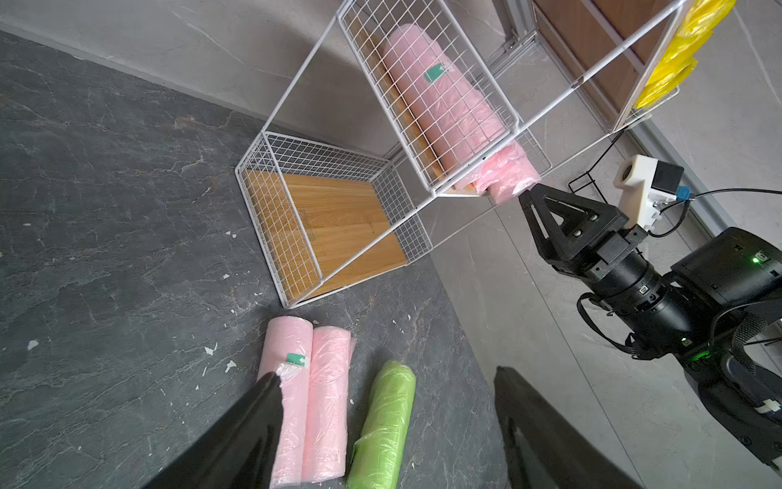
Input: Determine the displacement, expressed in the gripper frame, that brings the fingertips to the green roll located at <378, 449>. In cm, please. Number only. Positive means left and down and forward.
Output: +1.2, +24.5, +10.6
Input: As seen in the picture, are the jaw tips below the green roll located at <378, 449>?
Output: no
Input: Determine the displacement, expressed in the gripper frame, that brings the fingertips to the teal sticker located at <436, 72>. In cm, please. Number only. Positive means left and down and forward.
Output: -3.9, -9.8, +20.0
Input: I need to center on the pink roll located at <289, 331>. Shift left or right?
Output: left
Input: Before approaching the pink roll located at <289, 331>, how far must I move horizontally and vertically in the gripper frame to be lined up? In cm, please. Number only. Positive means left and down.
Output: +10.6, +12.8
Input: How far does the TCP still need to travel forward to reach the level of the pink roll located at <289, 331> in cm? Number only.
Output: 15.1
